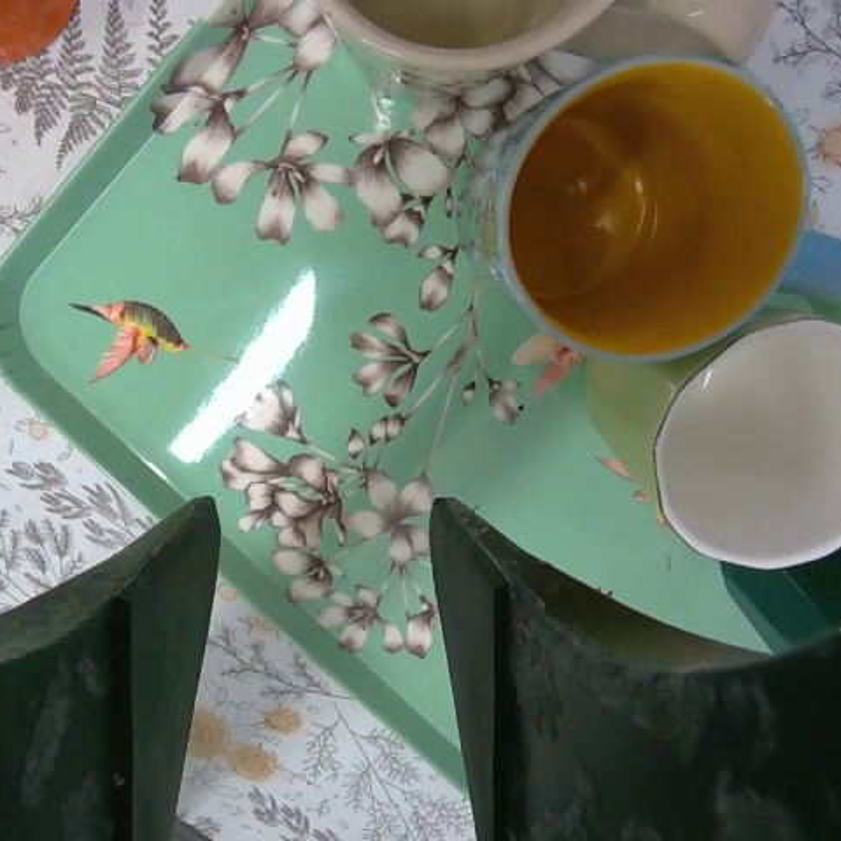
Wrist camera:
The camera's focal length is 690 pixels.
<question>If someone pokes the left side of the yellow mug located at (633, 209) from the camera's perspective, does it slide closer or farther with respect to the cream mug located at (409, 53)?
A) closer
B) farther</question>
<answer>B</answer>
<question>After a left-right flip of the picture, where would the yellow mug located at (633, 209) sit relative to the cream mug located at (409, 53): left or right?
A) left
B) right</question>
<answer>A</answer>
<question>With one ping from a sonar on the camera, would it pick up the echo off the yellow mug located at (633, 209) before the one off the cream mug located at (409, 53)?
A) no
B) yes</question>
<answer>A</answer>
